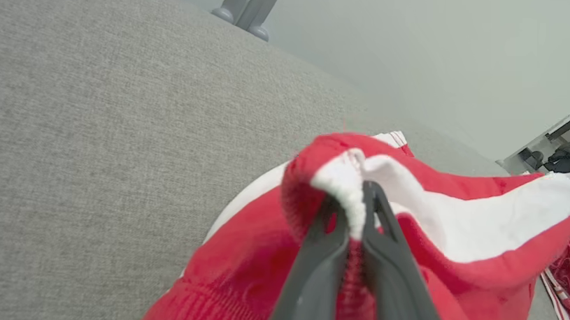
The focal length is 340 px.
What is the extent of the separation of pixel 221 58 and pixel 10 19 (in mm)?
130

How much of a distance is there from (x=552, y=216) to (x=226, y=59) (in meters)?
0.271

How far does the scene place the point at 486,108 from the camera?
34.93 inches

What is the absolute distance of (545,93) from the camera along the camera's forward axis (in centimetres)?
86.0

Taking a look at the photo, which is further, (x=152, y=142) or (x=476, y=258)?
(x=152, y=142)

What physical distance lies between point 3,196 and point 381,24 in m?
0.676

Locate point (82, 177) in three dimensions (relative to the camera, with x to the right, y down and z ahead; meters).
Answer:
(-0.091, 0.008, 0.169)

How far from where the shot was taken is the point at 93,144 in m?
0.182

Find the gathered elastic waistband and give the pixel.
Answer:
(197, 311)

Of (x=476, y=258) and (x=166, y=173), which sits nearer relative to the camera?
(x=476, y=258)

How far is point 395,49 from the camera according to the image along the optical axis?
72.2 cm

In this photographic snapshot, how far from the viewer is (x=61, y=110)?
7.30 inches

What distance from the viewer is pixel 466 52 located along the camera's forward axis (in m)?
0.741

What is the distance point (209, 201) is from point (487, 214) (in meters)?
0.158

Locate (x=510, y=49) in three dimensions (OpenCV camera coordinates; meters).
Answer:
(0.536, -0.268, 0.744)

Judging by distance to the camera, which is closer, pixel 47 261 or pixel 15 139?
pixel 47 261

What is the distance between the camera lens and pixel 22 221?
14.7 centimetres

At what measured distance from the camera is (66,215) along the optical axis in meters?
0.156
